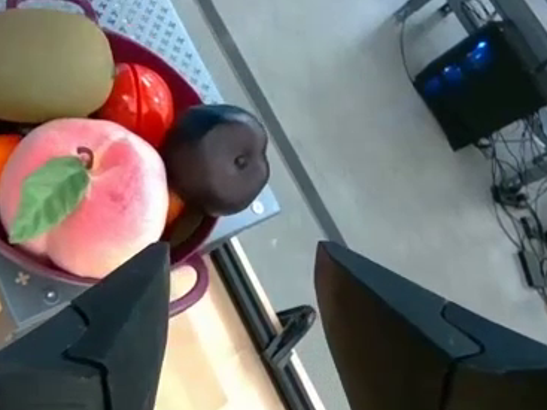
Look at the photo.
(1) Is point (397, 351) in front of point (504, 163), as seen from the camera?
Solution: yes
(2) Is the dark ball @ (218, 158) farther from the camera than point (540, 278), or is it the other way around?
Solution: point (540, 278)
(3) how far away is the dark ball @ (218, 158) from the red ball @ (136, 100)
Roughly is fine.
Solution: approx. 0.07 meters
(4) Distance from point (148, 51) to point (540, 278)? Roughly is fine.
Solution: approx. 2.75 meters
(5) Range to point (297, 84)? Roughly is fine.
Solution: approx. 2.14 meters
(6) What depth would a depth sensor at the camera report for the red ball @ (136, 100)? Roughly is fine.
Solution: approx. 0.26 meters
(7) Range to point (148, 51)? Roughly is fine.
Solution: approx. 0.28 meters
